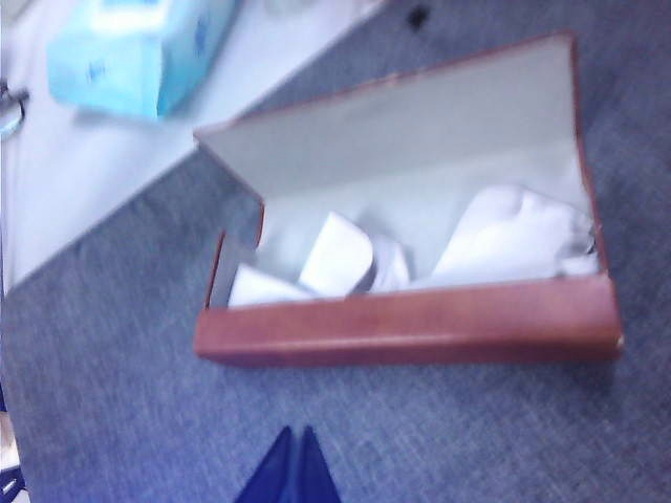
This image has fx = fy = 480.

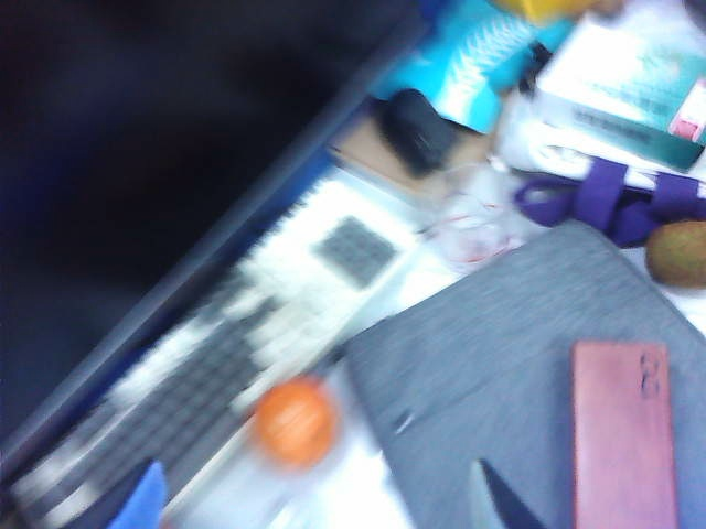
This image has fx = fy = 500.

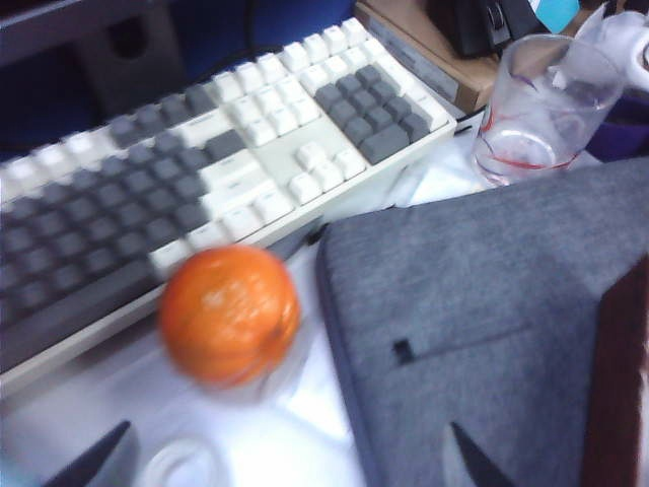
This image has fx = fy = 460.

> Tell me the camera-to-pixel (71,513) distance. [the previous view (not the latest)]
0.457 m
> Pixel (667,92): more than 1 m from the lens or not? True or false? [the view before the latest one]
false
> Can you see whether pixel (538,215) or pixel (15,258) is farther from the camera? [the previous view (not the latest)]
pixel (538,215)
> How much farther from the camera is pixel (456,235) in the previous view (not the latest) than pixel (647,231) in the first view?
0.346 m
